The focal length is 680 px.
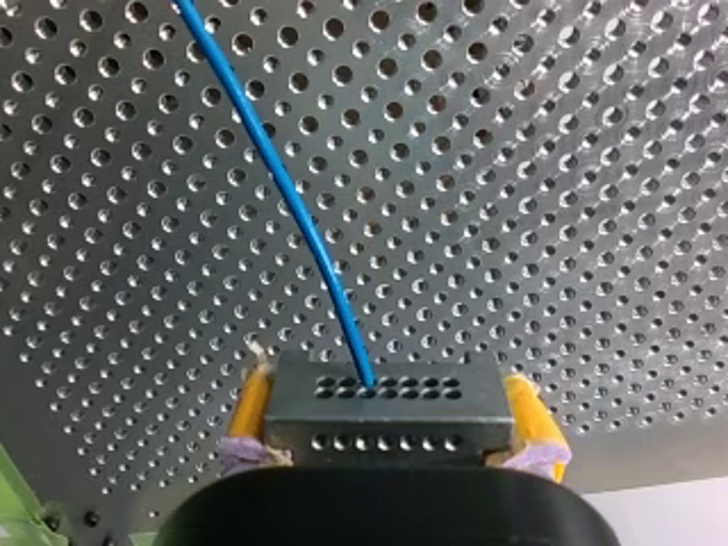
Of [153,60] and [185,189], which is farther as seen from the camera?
[185,189]

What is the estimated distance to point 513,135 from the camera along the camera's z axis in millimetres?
326

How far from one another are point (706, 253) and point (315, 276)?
0.210 metres

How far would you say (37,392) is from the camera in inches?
16.32

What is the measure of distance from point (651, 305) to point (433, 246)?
5.18 inches

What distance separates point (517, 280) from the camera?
1.222 feet

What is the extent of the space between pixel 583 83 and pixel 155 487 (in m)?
0.368

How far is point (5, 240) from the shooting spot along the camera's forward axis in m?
0.355

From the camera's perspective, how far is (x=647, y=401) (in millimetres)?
425

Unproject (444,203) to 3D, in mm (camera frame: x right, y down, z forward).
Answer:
(41, -35, 345)

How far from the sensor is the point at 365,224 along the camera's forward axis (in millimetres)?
352

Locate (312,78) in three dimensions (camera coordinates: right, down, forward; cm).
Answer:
(-2.3, -8.7, 31.0)

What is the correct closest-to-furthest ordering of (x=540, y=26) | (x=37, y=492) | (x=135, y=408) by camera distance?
(x=540, y=26) → (x=135, y=408) → (x=37, y=492)

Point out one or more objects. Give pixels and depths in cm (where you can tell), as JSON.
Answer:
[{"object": "worktop", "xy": [633, 171], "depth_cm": 34.0}, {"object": "connector", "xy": [385, 394]}, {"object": "blue cable", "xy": [271, 171]}]

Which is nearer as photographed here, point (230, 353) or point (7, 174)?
point (7, 174)

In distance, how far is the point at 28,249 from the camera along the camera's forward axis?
0.359 metres

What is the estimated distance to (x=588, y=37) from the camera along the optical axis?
30.1cm

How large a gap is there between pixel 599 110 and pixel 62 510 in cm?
42.9
